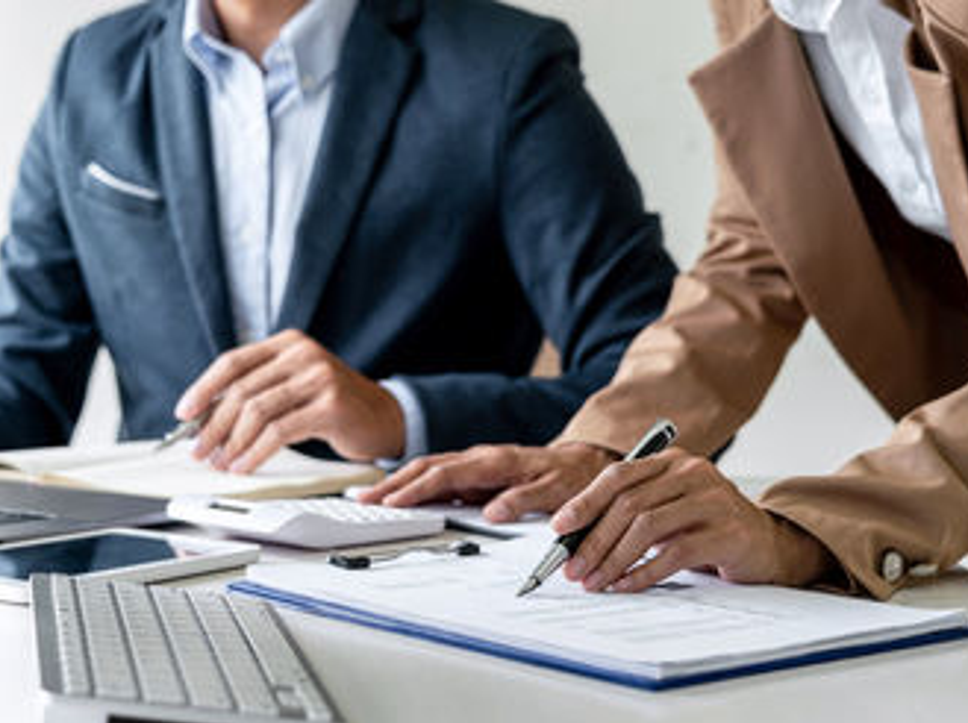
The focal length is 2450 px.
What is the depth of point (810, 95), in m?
1.509
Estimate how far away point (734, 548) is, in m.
1.149
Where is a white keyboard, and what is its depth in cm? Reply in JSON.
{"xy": [169, 662], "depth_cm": 96.1}
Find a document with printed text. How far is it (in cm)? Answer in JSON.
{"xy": [601, 621], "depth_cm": 106.0}
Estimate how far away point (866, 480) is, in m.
1.225
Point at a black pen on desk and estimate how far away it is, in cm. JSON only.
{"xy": [578, 539], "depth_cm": 112.8}
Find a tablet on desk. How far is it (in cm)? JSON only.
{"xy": [72, 562], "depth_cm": 117.2}
